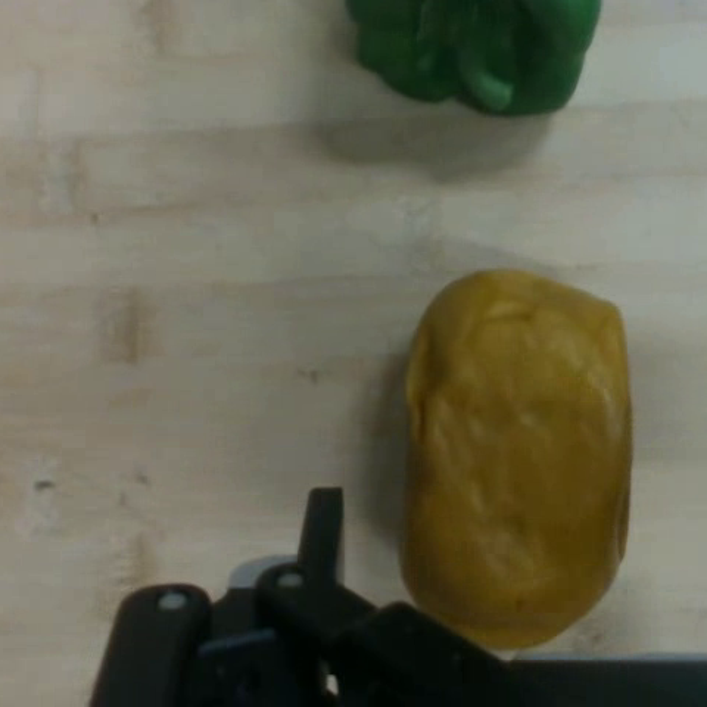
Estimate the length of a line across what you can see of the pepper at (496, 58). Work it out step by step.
Real size: about 6.5 cm
Edges: (357, 58), (584, 58)
Size in the image = 584 - 357 = 227 px
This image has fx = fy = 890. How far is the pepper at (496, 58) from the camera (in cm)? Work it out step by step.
Distance = focal length * real size / size in the image = 890 * 6.5 / 227 = 25.5 cm
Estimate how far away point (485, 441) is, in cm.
20.2
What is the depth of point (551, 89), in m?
0.24
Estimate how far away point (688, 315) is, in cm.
25.2
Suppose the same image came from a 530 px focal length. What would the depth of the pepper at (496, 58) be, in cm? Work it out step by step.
Distance = focal length * real size / size in the image = 530 * 6.5 / 227 = 15.2 cm
